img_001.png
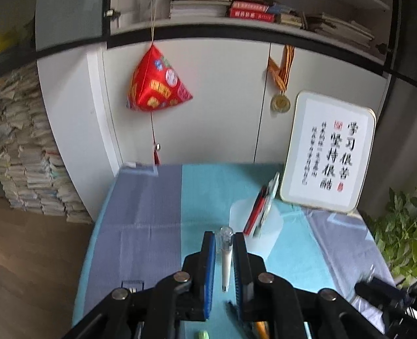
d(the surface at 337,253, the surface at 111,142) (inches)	30.2
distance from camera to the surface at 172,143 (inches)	28.2
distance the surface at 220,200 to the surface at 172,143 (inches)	14.5
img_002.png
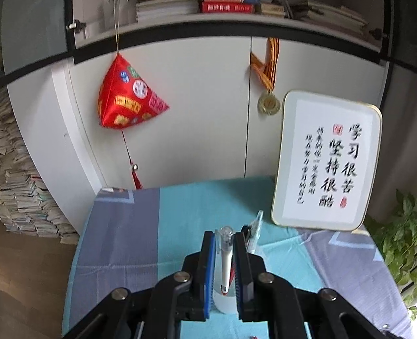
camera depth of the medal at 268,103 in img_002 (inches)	21.8
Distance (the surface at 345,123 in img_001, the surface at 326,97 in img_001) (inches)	2.7
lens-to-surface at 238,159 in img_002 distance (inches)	26.6
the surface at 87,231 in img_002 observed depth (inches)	13.8
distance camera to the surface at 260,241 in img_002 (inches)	12.7
